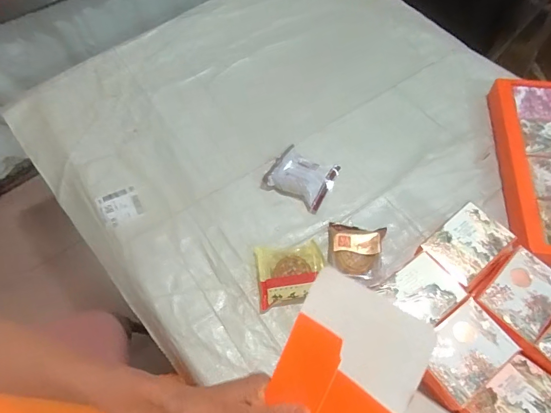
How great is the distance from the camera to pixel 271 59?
98.5 cm

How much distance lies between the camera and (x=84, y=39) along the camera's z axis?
1385 mm

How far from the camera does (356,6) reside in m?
1.08

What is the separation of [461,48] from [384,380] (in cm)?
100.5

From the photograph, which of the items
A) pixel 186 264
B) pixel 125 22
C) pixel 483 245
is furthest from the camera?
pixel 125 22

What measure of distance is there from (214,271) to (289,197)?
8.34 inches

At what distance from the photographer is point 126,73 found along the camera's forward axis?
3.257 feet

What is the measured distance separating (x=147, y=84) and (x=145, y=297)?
1.747ft

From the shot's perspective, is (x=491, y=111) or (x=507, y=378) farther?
(x=491, y=111)

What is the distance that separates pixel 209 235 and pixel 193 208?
7.1 centimetres

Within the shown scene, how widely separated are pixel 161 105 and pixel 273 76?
0.28 m

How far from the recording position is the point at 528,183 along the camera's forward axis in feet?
2.44

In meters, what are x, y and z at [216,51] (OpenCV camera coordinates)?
(-0.152, -0.402, 1.019)

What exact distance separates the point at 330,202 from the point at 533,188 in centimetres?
39.8

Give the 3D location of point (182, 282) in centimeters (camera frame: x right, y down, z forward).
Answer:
(-16.9, 14.0, 72.8)

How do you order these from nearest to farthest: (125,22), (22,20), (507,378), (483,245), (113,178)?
(507,378) < (483,245) < (113,178) < (22,20) < (125,22)

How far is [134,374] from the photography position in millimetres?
326

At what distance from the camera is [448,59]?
0.98 metres

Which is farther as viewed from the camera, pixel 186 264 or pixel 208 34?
pixel 208 34

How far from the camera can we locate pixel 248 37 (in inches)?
41.03

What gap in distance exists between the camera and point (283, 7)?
1082 millimetres

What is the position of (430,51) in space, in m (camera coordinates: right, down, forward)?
(0.405, -0.403, 0.991)
